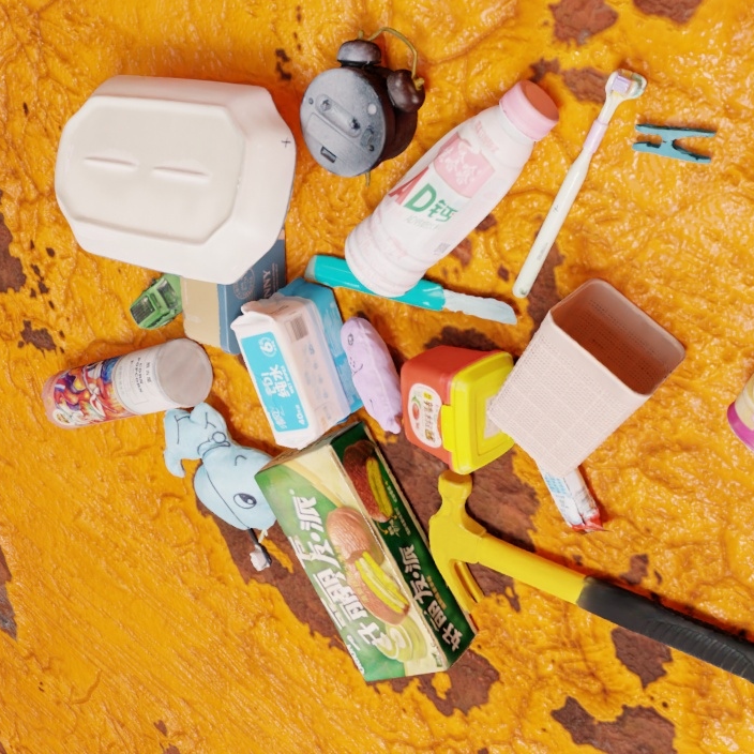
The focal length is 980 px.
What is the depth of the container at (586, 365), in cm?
72.5
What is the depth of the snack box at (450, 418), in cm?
80.4
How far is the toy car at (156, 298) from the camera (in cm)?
99.1
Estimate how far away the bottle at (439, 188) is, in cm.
74.1
